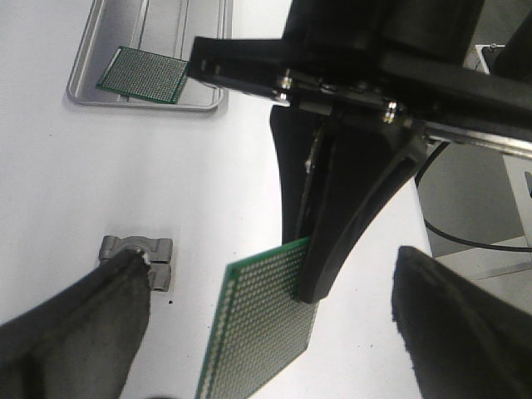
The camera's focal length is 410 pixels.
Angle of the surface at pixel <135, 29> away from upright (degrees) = 89
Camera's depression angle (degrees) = 62
